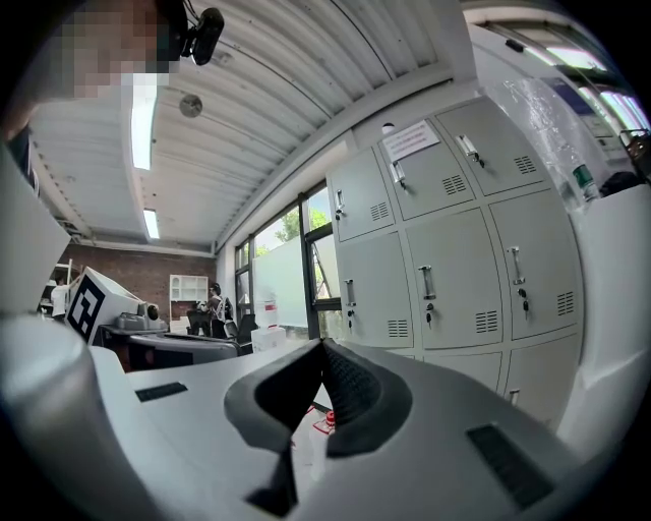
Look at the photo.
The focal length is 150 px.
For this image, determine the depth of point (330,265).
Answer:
It's about 1.74 metres away.
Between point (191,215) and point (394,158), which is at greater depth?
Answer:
Point (191,215), I'd say.
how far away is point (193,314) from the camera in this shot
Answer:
I'd estimate 2.68 metres.
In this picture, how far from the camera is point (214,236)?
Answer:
It's roughly 3.36 metres from the lens.
